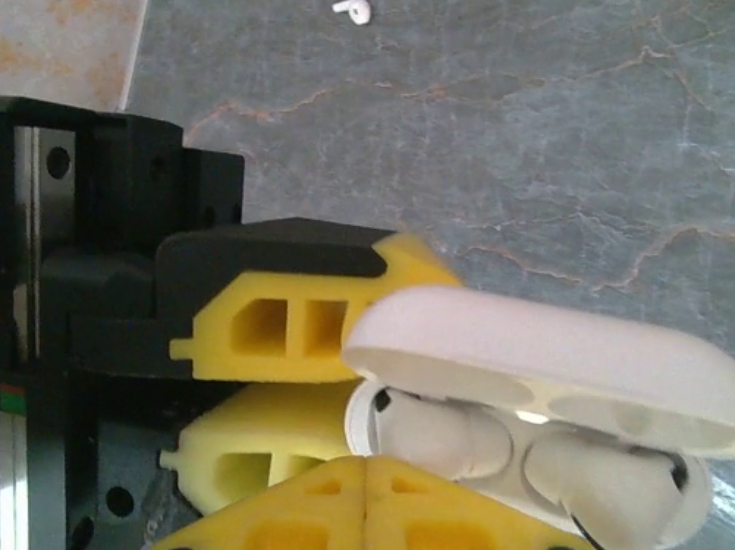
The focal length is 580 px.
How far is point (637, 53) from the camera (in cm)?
30.0
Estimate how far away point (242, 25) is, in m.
0.469
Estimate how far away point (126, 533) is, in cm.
11.5
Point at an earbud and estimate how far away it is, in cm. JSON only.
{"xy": [637, 500], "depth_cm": 8.3}
